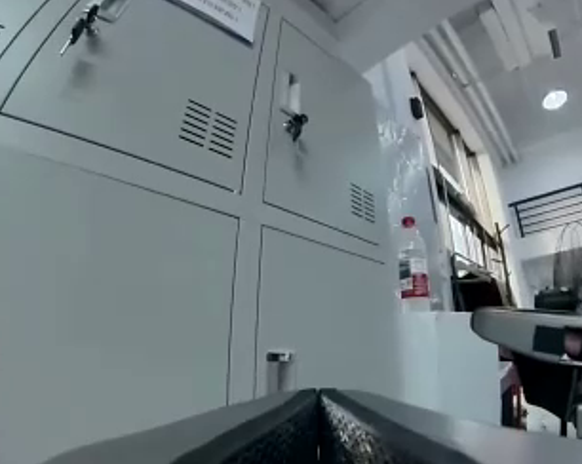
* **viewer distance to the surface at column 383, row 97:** 1915 mm
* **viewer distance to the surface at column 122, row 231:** 243 mm
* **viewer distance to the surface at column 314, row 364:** 339 mm
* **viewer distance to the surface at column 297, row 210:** 395 mm
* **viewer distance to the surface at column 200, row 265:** 283 mm
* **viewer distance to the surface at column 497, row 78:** 3985 mm
